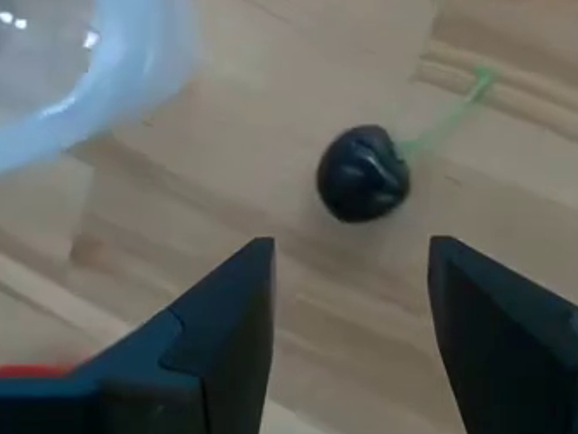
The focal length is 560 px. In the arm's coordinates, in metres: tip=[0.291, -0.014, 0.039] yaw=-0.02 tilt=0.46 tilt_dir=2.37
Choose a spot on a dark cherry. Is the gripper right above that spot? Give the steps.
Dark cherry: at (364, 175)
Going straight down, the gripper lands at: (402, 222)
Gap right in the image ≈ -0.008 m
Gap up in the image ≈ 0.014 m
Image right, in the arm's axes = (cos(yaw), sin(yaw)) = (cos(-0.02), sin(-0.02)) = (1.000, -0.020)
Image up, in the arm's axes = (-sin(yaw), cos(yaw)) = (0.020, 1.000)
Move = gap right × image right + gap up × image up = -0.008 × (1.000, -0.020) + 0.014 × (0.020, 1.000) = (-0.008, 0.014) m
Goal = tip + move = (0.291, -0.014) + (-0.008, 0.014) = (0.283, 0.000) m
Length of the move = √((-0.008)² + 0.014²) = 0.016 m
Lined up (within 0.02 m)? 0.016 < 0.02, so yes
